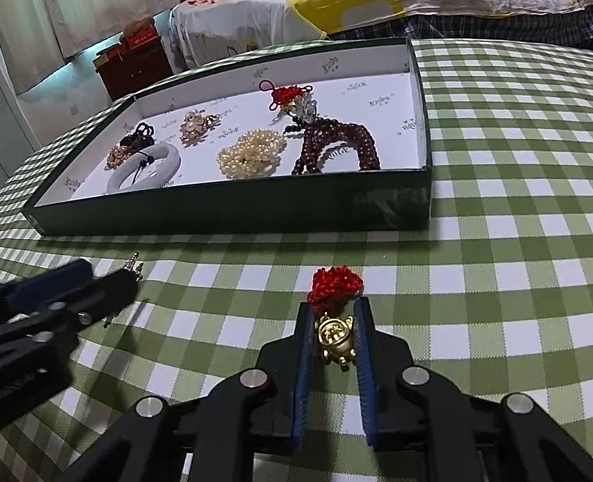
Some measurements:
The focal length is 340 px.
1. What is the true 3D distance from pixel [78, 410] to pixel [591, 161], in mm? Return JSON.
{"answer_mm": 320}
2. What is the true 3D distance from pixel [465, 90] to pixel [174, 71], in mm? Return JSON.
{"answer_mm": 2423}
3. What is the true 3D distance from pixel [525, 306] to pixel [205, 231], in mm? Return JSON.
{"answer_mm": 164}
